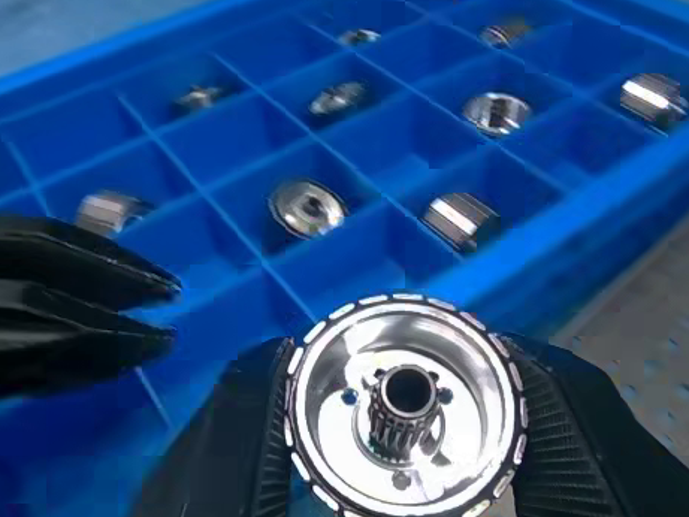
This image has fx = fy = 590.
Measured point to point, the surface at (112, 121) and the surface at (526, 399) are twenty-five centimetres apart.
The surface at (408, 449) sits eight centimetres from the camera.
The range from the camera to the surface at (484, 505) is eight centimetres.
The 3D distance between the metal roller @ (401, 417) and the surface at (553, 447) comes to two centimetres.
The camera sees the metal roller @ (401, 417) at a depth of eight centimetres.
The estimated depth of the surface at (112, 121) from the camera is twenty-eight centimetres.
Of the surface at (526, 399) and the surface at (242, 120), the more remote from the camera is the surface at (242, 120).
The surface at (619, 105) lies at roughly twenty-eight centimetres from the camera.
